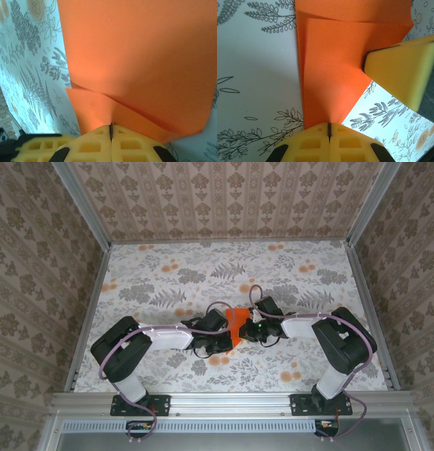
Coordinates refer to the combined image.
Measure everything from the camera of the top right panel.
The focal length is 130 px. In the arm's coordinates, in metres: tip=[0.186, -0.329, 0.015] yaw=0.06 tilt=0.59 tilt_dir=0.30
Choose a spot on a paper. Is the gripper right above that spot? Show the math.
Paper: pixel (332, 67)
Going straight down, the gripper lands at: (327, 127)
Error right in the image ~ 0.004 m
Error up in the image ~ 0.044 m
Image right, in the arm's axes = (cos(yaw), sin(yaw)) = (cos(0.06), sin(0.06)) = (0.998, 0.060)
Image up, in the arm's axes = (-sin(yaw), cos(yaw)) = (-0.060, 0.998)
Move = error right * image right + error up * image up = 0.004 * (0.998, 0.060) + 0.044 * (-0.060, 0.998) = (0.001, 0.044) m
Goal = tip + move = (0.186, -0.329) + (0.001, 0.044) = (0.187, -0.285) m
Length of the move = sqrt(0.001**2 + 0.044**2) = 0.044 m
Lined up (within 0.02 m)? 0.044 >= 0.02, so no
